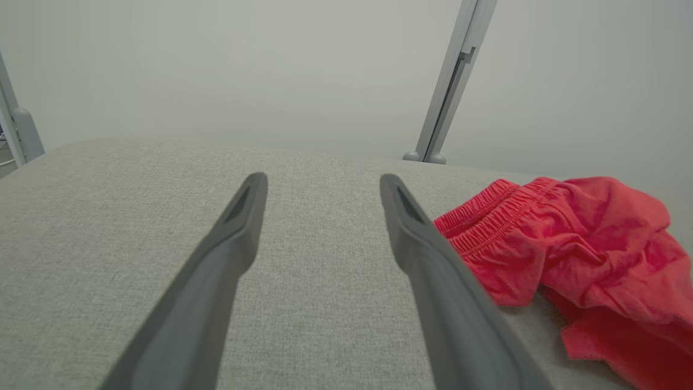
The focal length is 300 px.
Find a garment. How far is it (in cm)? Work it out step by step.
Location: (572, 236)
Endpoints: (567, 319), (655, 199)
Span in the image = √((655 - 567)² + (319 - 199)²) = 149 px
Physical span ≈ 10.2 cm
Distance = focal length · physical span / span in the image = 300 · 10.2 / 149 = 20.5 cm
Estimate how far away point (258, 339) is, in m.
0.189
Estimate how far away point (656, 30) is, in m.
0.592
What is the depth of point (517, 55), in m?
0.630
